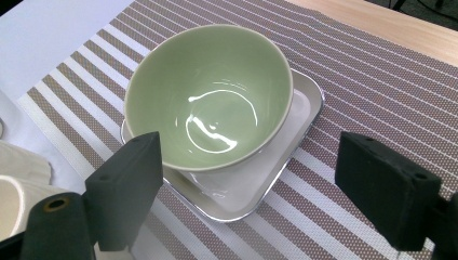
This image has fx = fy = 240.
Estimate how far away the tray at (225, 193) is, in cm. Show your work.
Actual span ~ 14.1 cm
Edges: (190, 203), (323, 102)
Span in pixels = sqrt((323 - 190)**2 + (203 - 102)**2) = 167 px
Distance = focal length * actual span / span in pixels = 240 * 14.1 / 167 = 20.3 cm
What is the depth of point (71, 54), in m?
0.305
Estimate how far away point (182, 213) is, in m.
0.199
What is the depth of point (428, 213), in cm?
6.5
